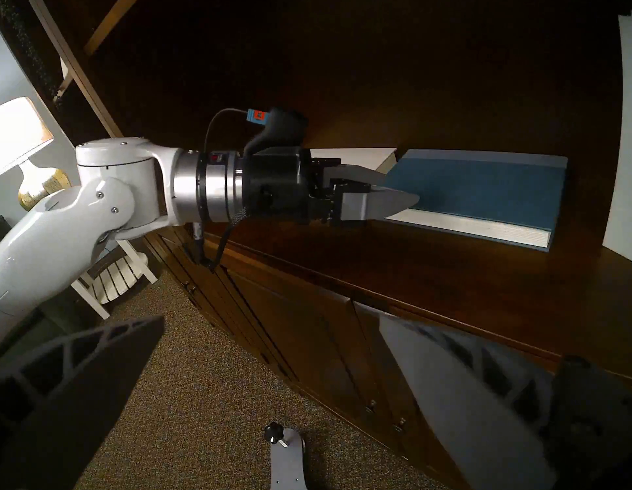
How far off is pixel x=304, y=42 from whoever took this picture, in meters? Maybe 0.527 m.
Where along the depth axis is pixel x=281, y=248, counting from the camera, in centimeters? I'd say 50.8 cm.
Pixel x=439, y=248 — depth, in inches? Estimated at 15.9 in.
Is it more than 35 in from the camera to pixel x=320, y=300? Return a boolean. False
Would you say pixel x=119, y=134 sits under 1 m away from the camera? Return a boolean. True
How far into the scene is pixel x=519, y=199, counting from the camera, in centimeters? I'd estimate 37.8 cm.
